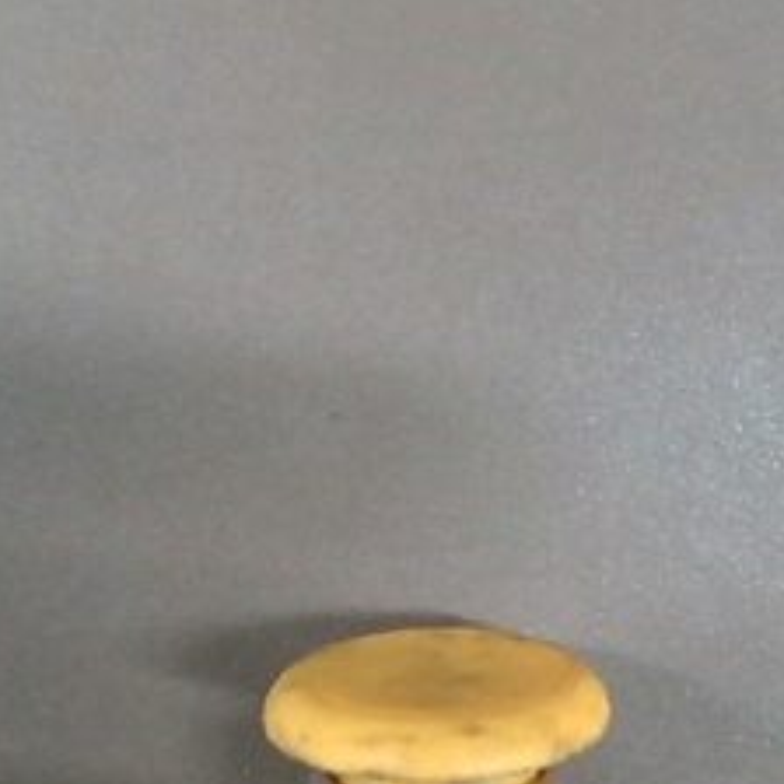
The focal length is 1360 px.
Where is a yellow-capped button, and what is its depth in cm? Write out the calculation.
Location: (435, 715)
Endpoints: (267, 719), (607, 719)
Span in pixels = 607 - 267 = 340 px
Actual span ≈ 3.7 cm
Distance from the camera = focal length · actual span / span in pixels = 1360 · 3.7 / 340 = 14.8 cm
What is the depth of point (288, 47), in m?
0.180
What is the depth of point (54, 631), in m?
0.177
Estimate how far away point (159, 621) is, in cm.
17.8
